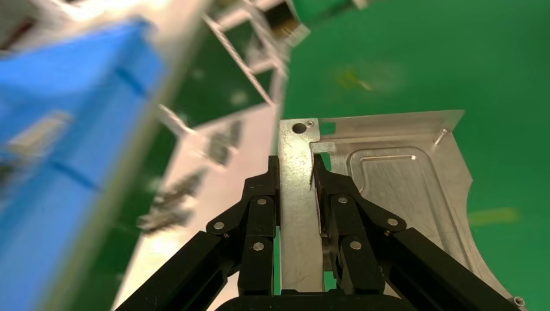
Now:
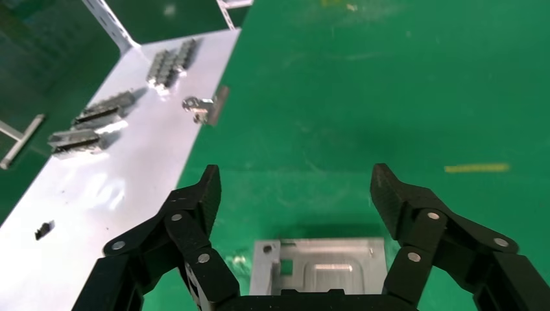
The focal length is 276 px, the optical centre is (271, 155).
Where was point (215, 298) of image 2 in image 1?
on the gripper
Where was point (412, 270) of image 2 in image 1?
on the gripper
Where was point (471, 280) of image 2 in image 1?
on the gripper
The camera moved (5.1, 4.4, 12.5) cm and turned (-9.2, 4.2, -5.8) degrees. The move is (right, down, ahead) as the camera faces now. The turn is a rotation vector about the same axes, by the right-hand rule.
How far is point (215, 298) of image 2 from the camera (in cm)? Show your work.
In image 1: it moves with the camera, so can't triangulate
Estimated depth ≈ 7.8 cm
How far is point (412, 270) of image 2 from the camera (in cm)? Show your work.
In image 1: it moves with the camera, so can't triangulate
Estimated depth ≈ 8.5 cm
